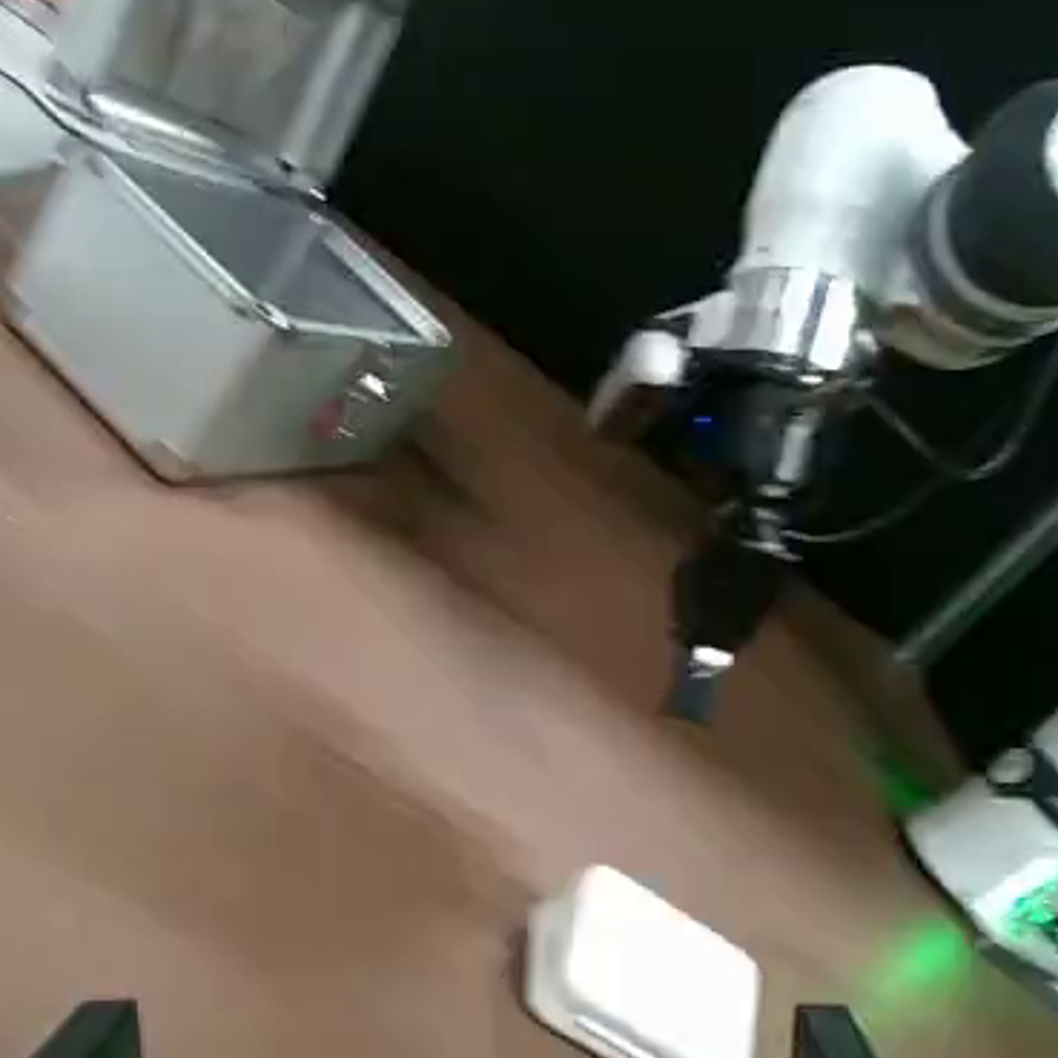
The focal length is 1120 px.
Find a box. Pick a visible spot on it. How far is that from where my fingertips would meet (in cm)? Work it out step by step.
Where the fingertips would meet: at (474, 1022), depth ≈ 15.6 cm
Box: at (219, 316), depth ≈ 59.9 cm
Forward = object depth − fingertip depth = 59.9 − 15.6 = 44.3 cm
Right of the fingertips ≈ -16.1 cm
Down from the fingertips ≈ -23.7 cm
Straight-line distance = √(forward² + right² + down²) = √(44.3² + (-16.1)² + (-23.7)²) = 52.8 cm
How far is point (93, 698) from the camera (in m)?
0.469
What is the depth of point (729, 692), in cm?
102.6
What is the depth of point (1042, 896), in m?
0.961
